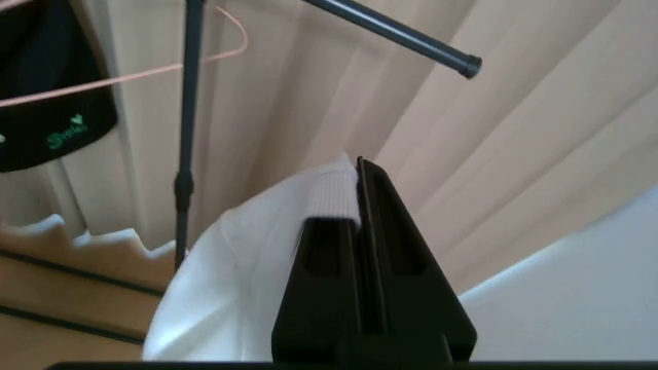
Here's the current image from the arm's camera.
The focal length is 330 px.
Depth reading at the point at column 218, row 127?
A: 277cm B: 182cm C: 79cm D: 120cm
C

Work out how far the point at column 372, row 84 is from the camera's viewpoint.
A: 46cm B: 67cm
B

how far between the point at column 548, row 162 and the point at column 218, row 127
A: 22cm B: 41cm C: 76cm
C

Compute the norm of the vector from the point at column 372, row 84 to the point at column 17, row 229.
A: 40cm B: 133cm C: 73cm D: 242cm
B

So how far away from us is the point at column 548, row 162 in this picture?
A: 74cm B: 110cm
A

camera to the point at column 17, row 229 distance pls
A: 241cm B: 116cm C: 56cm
B

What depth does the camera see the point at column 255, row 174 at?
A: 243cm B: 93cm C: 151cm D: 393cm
B

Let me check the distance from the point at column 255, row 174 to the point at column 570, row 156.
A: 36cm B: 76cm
B

